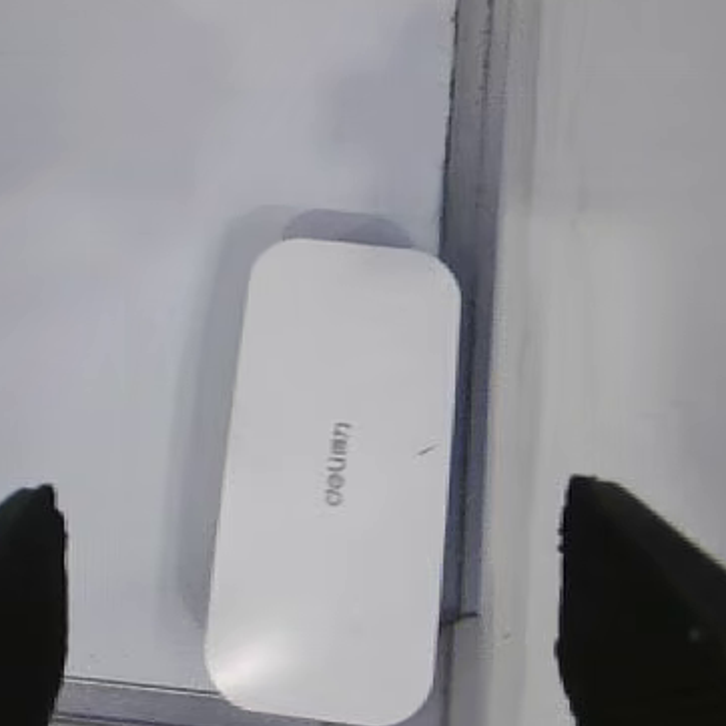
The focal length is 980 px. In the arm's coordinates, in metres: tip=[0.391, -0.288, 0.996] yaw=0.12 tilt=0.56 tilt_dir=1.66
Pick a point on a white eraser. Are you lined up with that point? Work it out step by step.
White eraser: pixel (339, 452)
Where the gripper would land: (290, 508)
Offset right in the picture: about 0.013 m
Offset up in the picture: about 0.015 m
Picture right, in the arm's axes = (cos(yaw), sin(yaw)) = (cos(0.12), sin(0.12)) = (0.993, 0.120)
Picture up, in the arm's axes = (-sin(yaw), cos(yaw)) = (-0.120, 0.993)
Move = offset right * picture right + offset up * picture up = 0.013 * (0.993, 0.120) + 0.015 * (-0.120, 0.993) = (0.011, 0.016) m
New position = tip + move = (0.391, -0.288) + (0.011, 0.016) = (0.402, -0.272) m
Length of the move = sqrt(0.011^2 + 0.016^2) = 0.019 m
Lined up (within 0.02 m)? 0.019 < 0.02, so yes
